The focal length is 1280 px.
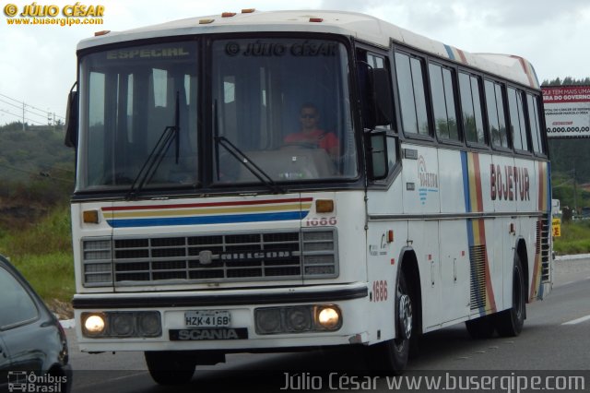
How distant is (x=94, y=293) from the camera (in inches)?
410

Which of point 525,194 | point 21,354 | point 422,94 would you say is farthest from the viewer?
point 525,194

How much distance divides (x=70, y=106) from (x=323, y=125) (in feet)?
7.53

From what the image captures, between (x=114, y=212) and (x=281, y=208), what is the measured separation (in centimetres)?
140

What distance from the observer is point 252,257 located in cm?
1002

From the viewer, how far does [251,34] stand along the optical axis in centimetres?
1042

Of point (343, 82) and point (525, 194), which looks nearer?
point (343, 82)

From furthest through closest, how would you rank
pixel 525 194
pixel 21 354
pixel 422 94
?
pixel 525 194 > pixel 422 94 > pixel 21 354

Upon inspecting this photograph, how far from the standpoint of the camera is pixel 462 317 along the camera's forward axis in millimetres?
13867

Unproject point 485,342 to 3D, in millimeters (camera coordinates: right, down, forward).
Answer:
(2346, 1801, 15750)

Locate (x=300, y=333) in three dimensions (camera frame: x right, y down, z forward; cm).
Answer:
(5, 106, 992)

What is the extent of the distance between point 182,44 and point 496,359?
5.08 meters

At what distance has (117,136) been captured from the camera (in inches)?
418

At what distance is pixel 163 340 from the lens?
33.3ft

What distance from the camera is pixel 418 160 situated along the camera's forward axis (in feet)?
40.6

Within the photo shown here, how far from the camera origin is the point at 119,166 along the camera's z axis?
10523 millimetres

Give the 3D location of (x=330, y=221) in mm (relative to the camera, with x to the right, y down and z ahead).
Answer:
(279, 199, 10031)

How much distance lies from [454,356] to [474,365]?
1.21m

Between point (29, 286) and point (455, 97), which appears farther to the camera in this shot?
point (455, 97)

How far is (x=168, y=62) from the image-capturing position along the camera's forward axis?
10531 mm

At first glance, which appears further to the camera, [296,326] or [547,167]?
[547,167]

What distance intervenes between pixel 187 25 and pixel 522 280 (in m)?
7.90

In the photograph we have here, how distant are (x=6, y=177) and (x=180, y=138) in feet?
208
